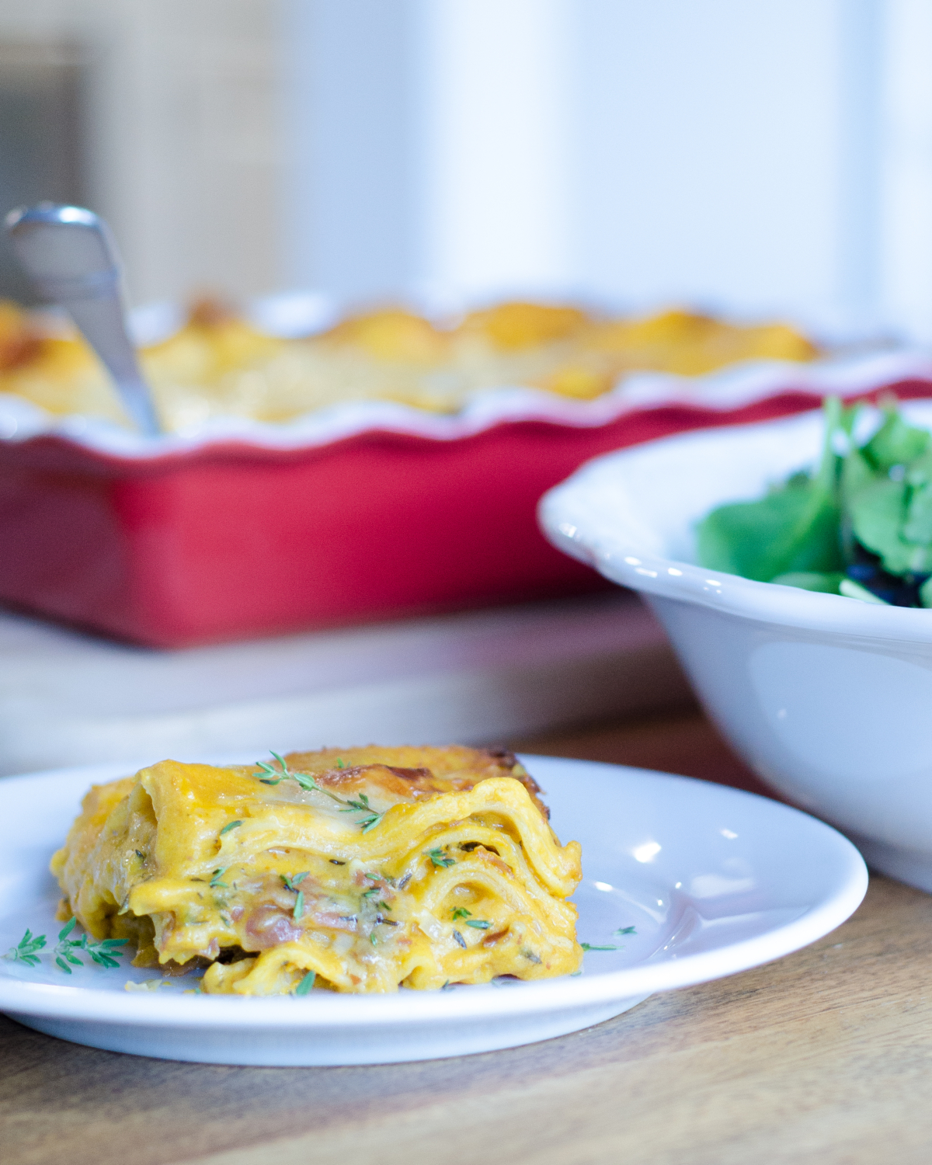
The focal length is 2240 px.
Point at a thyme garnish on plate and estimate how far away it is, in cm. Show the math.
Pixel: (314, 787)
Edge pixels: (256, 761), (381, 819)
Size in pixels = √((381 − 256)² + (819 − 761)²) = 138 px
Physical size ≈ 2.9 cm
Depth = focal length × physical size ÷ size in pixels = 2240 × 2.9 ÷ 138 = 47.1 cm
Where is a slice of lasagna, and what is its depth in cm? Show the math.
Pixel: (326, 873)
Edge pixels: (51, 864), (578, 878)
Size in pixels = √((578 − 51)² + (878 − 864)²) = 527 px
Physical size ≈ 10.8 cm
Depth = focal length × physical size ÷ size in pixels = 2240 × 10.8 ÷ 527 = 45.9 cm
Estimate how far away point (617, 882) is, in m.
0.522
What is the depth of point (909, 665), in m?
0.490
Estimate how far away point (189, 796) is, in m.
0.459
